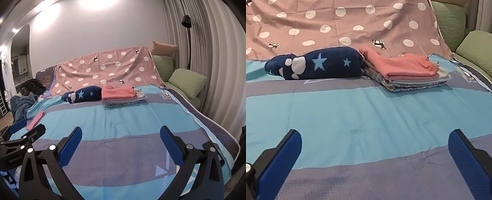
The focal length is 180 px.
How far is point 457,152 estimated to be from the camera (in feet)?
0.330

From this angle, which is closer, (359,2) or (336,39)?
(336,39)

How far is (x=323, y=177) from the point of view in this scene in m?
0.260

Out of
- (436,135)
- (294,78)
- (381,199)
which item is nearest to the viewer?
(381,199)

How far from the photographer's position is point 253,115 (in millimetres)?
378

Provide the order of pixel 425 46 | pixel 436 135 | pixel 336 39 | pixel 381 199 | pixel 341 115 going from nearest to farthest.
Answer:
pixel 381 199 → pixel 436 135 → pixel 341 115 → pixel 336 39 → pixel 425 46

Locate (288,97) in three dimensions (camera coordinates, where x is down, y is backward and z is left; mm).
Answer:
(-2, -452, 214)

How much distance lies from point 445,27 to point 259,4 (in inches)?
56.33

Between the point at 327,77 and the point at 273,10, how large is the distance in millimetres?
857

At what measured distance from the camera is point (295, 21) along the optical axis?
102.1 cm

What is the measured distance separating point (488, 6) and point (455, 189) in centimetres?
152.3

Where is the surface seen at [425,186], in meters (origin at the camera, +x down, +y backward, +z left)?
(0.137, -0.253, -0.087)

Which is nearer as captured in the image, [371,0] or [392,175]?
[392,175]

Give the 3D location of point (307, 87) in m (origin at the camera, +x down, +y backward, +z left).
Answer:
(-0.034, -0.507, 0.178)

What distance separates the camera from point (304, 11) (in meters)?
1.058

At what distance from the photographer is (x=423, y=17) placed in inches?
46.92

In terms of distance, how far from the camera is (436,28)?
3.923 feet

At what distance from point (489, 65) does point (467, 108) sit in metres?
0.728

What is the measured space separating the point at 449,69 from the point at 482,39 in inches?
24.53

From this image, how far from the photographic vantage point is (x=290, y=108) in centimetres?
41.0

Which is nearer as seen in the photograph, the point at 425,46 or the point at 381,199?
the point at 381,199

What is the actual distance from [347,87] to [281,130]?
0.233 m

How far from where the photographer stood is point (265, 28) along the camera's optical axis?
3.225ft
